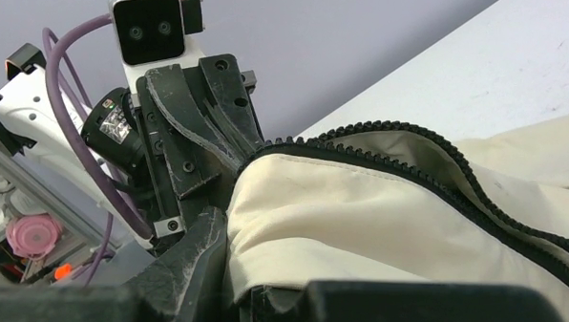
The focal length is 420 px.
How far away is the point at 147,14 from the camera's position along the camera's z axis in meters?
0.249

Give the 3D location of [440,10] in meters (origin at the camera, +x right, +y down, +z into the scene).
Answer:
(0.286, -0.277, 0.802)

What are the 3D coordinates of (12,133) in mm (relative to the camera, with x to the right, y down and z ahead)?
(-294, -30, 418)

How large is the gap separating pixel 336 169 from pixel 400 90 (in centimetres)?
64.9

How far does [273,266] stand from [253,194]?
3.4cm

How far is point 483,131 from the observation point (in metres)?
0.583

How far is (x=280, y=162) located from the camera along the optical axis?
131 mm

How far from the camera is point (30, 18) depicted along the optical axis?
2.021ft

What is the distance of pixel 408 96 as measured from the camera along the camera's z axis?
722 mm

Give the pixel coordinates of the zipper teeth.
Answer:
(505,215)

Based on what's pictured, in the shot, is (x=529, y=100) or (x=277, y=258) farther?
(x=529, y=100)

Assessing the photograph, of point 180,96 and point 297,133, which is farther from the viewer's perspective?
point 297,133

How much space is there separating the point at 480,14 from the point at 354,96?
10.15 inches

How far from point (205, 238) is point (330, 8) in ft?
2.302

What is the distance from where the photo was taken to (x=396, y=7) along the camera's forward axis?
2.548 ft

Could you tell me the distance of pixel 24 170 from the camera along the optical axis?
0.711 meters

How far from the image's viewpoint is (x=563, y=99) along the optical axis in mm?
554

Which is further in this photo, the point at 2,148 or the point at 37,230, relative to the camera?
the point at 37,230
